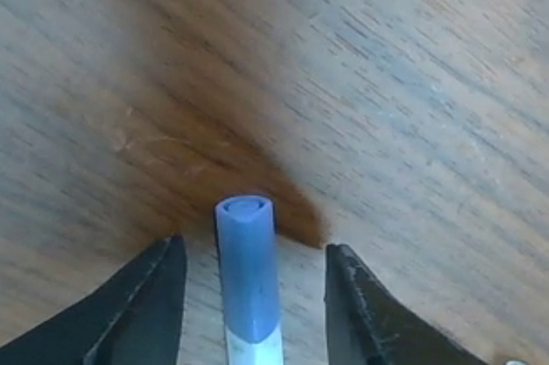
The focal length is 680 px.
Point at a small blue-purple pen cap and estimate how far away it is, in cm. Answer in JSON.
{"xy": [247, 229], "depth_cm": 14.5}
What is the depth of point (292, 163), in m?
0.152
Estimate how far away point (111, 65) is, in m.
0.140
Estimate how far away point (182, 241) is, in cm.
14.6
